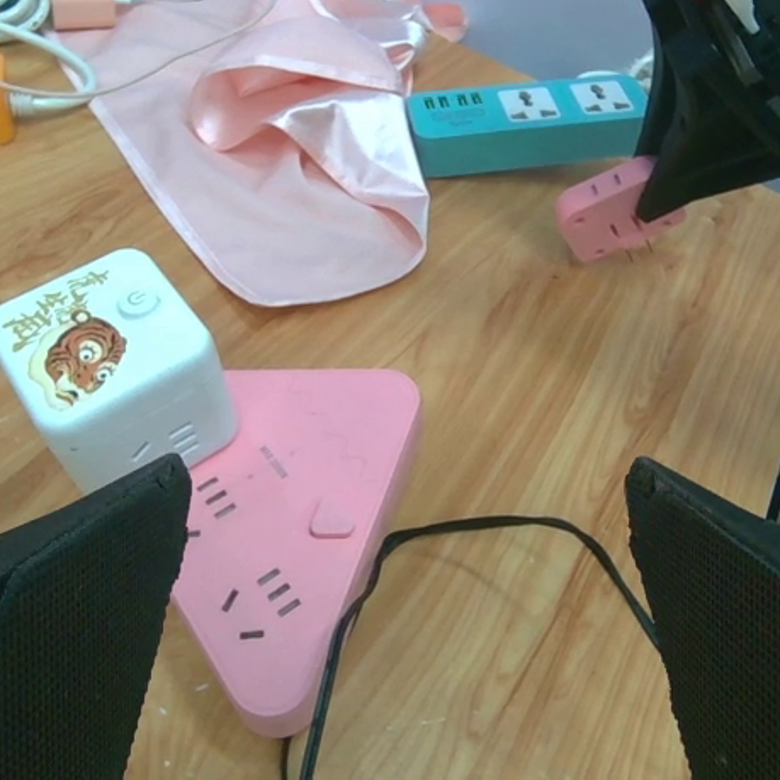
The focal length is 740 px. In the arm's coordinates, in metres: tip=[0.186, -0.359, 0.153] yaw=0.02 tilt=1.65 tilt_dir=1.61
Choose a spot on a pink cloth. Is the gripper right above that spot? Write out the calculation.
Pink cloth: at (260, 133)
Spot straight below the gripper: (338, 694)
Error right in the image: about -0.077 m
Error up in the image: about 0.323 m
Image right, in the arm's axes = (cos(yaw), sin(yaw)) = (cos(0.02), sin(0.02)) = (1.000, 0.020)
Image up, in the arm's axes = (-sin(yaw), cos(yaw)) = (-0.020, 1.000)
Move = error right * image right + error up * image up = -0.077 * (1.000, 0.020) + 0.323 * (-0.020, 1.000) = (-0.083, 0.321) m
Goal = tip + move = (0.186, -0.359) + (-0.083, 0.321) = (0.103, -0.038) m
Distance to move = sqrt((-0.083)^2 + 0.321^2) = 0.332 m
Lined up (within 0.02 m)? 0.332 >= 0.02, so no
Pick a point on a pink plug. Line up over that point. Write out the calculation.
Pink plug: at (602, 228)
Spot straight below the gripper: (338, 694)
Error right in the image: about 0.122 m
Error up in the image: about 0.259 m
Image right, in the arm's axes = (cos(yaw), sin(yaw)) = (cos(0.02), sin(0.02)) = (1.000, 0.020)
Image up, in the arm's axes = (-sin(yaw), cos(yaw)) = (-0.020, 1.000)
Move = error right * image right + error up * image up = 0.122 * (1.000, 0.020) + 0.259 * (-0.020, 1.000) = (0.117, 0.261) m
Goal = tip + move = (0.186, -0.359) + (0.117, 0.261) = (0.303, -0.098) m
Distance to move = sqrt(0.117^2 + 0.261^2) = 0.286 m
Already lined up (within 0.02 m)? 0.286 >= 0.02, so no
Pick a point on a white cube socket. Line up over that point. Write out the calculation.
White cube socket: at (101, 342)
Spot straight below the gripper: (338, 694)
Error right in the image: about -0.087 m
Error up in the image: about 0.070 m
Image right, in the arm's axes = (cos(yaw), sin(yaw)) = (cos(0.02), sin(0.02)) = (1.000, 0.020)
Image up, in the arm's axes = (-sin(yaw), cos(yaw)) = (-0.020, 1.000)
Move = error right * image right + error up * image up = -0.087 * (1.000, 0.020) + 0.070 * (-0.020, 1.000) = (-0.088, 0.068) m
Goal = tip + move = (0.186, -0.359) + (-0.088, 0.068) = (0.098, -0.291) m
Distance to move = sqrt((-0.088)^2 + 0.068^2) = 0.111 m
Already lined up (within 0.02 m)? 0.111 >= 0.02, so no
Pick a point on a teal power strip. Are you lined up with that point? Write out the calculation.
Teal power strip: at (512, 126)
Spot straight below the gripper: (338, 694)
Error right in the image: about 0.076 m
Error up in the image: about 0.345 m
Image right, in the arm's axes = (cos(yaw), sin(yaw)) = (cos(0.02), sin(0.02)) = (1.000, 0.020)
Image up, in the arm's axes = (-sin(yaw), cos(yaw)) = (-0.020, 1.000)
Move = error right * image right + error up * image up = 0.076 * (1.000, 0.020) + 0.345 * (-0.020, 1.000) = (0.069, 0.347) m
Goal = tip + move = (0.186, -0.359) + (0.069, 0.347) = (0.255, -0.012) m
Distance to move = sqrt(0.069^2 + 0.347^2) = 0.354 m
Lined up (within 0.02 m)? 0.354 >= 0.02, so no
